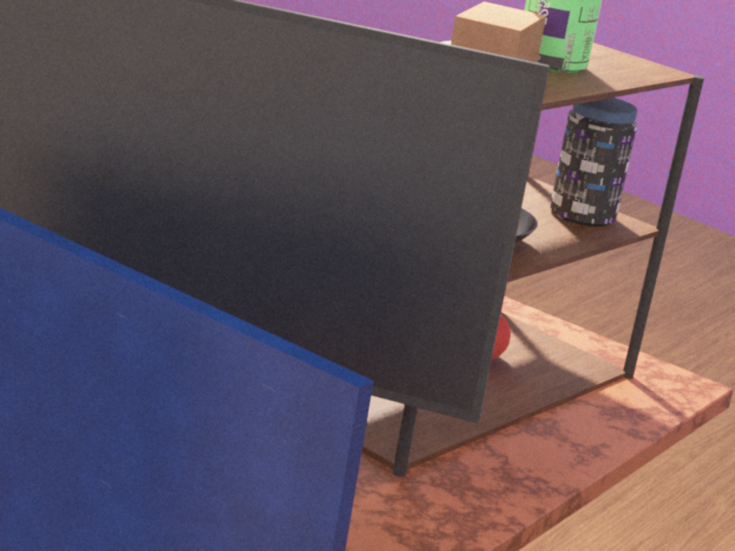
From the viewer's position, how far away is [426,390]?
5.187 feet

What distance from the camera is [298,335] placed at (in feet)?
5.247

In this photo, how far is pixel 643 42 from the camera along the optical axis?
5.248m

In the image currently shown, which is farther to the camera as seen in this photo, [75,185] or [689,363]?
[689,363]

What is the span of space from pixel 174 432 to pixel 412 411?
366 millimetres

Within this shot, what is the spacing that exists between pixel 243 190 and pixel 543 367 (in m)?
0.609

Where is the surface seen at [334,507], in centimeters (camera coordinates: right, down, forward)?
(-2.7, 19.3, 128.2)

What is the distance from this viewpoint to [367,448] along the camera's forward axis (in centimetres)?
173.4

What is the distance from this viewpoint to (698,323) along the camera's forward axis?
4.346m

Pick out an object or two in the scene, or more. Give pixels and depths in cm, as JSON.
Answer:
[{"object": "monitor", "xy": [282, 173], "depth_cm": 154.5}]

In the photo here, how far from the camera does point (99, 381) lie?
1424mm

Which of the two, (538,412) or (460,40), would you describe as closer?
(460,40)

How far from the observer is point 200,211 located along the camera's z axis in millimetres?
1583

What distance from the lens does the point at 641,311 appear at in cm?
200.4

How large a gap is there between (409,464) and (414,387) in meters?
0.165

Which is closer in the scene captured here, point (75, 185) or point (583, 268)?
point (75, 185)

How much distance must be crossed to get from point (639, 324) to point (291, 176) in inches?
25.80

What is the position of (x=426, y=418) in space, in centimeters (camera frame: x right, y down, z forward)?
(7.0, 16.9, 182.5)
